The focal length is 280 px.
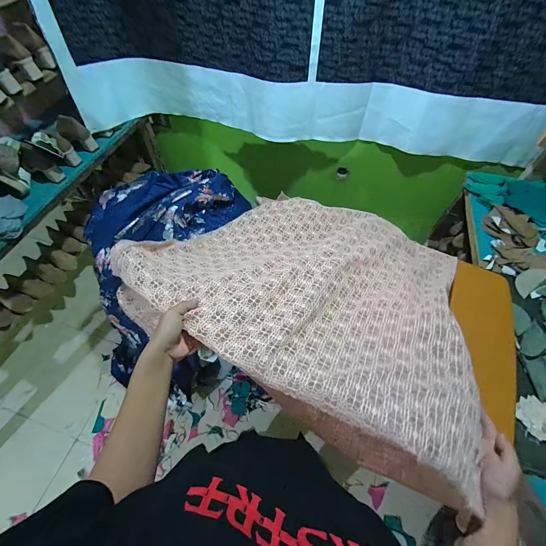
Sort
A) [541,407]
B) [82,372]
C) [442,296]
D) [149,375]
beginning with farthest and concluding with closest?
[82,372] > [541,407] > [442,296] > [149,375]

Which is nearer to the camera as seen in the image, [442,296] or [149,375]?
[149,375]

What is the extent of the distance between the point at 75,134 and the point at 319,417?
132.1 centimetres

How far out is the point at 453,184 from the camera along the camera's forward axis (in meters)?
1.251

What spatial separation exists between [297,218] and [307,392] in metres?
0.493

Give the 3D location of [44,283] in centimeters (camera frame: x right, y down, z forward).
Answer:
(-104.9, 4.9, 127.2)

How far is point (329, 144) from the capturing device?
1.362 m

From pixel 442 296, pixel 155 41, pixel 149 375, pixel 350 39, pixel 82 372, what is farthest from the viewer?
pixel 82 372

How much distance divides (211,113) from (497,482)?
1.486 metres

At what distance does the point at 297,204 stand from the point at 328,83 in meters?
0.601

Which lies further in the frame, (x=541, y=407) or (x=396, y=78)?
(x=396, y=78)

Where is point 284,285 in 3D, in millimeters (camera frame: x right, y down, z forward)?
(21, 22, 513)

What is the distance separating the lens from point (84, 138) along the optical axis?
112.6 centimetres

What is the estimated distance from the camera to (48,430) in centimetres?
122.5

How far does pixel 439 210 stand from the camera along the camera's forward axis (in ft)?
4.470

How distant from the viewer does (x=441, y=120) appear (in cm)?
106.2

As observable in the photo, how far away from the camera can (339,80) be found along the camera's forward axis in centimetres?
102.4

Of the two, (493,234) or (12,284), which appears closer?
(493,234)

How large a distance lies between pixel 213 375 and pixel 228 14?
1.350 metres

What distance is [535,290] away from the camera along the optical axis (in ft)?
2.697

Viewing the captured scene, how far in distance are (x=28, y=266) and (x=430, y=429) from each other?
1771 mm

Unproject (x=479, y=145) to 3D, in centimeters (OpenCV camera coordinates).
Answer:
(81.1, -50.3, 109.2)

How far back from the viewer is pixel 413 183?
4.360ft
